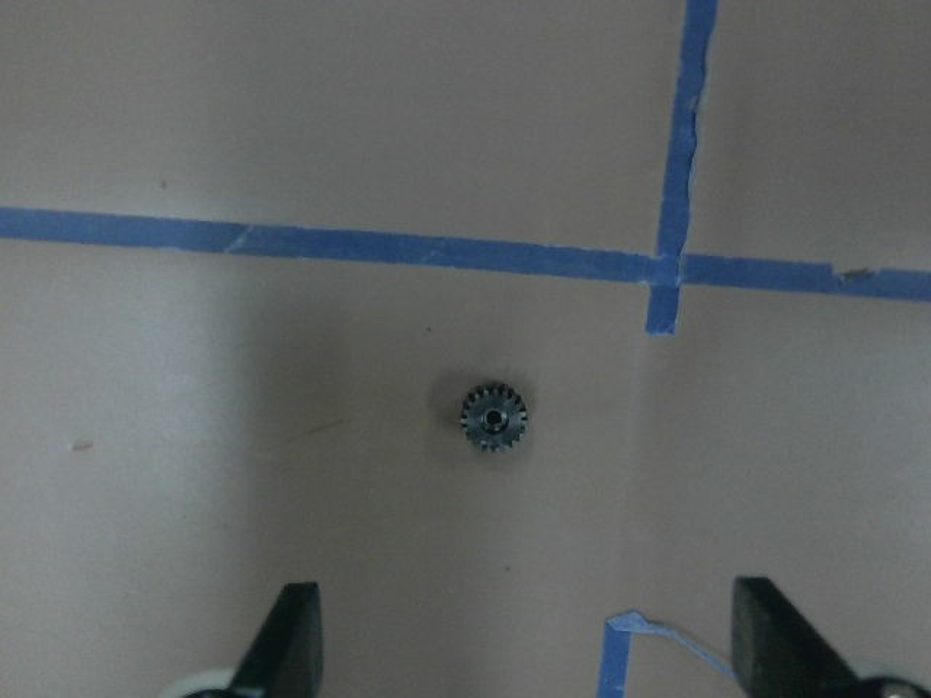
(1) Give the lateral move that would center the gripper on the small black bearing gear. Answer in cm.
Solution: left 0.5 centimeters
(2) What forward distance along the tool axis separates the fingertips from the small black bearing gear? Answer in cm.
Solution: 6.7 centimeters
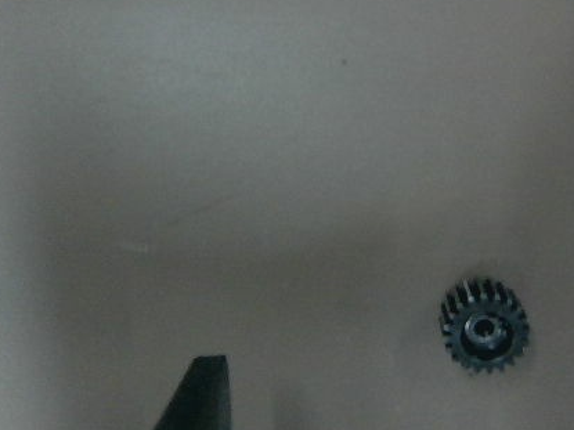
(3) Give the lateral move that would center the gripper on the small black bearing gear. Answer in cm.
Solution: right 1.7 centimeters
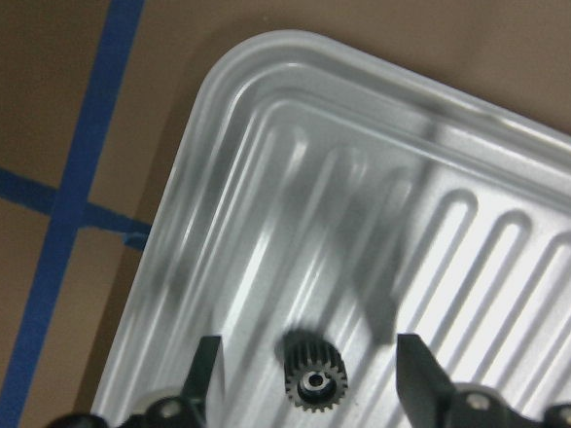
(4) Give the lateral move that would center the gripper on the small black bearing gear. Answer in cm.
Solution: right 0.2 centimeters
